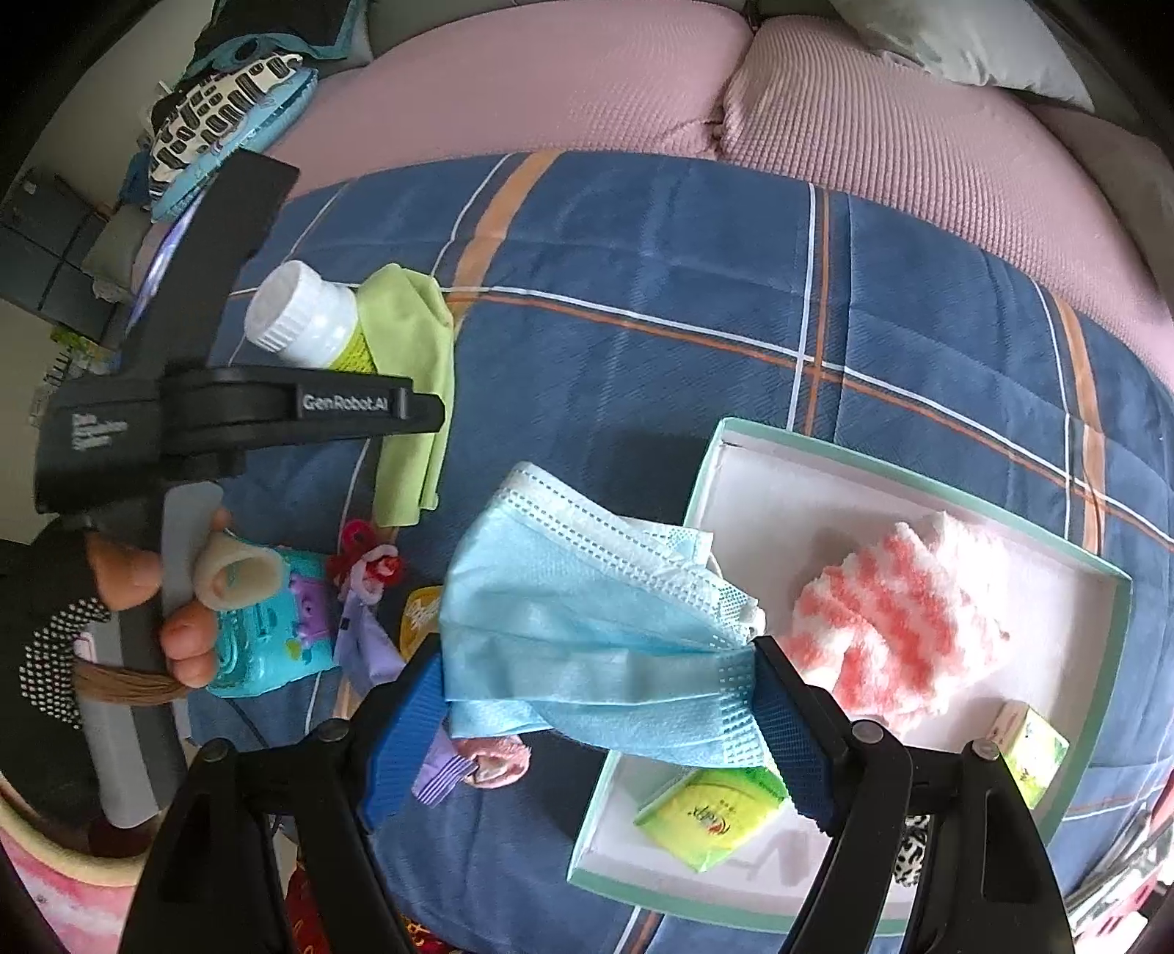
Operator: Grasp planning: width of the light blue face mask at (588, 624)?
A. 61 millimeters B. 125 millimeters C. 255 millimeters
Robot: A
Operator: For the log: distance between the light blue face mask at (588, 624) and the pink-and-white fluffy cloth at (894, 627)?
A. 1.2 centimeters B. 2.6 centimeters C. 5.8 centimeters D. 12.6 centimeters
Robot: D
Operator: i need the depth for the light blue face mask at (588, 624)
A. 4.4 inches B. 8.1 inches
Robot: A
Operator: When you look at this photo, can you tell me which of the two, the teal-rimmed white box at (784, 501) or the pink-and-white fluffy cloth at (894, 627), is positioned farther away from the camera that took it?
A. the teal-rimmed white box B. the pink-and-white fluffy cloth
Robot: A
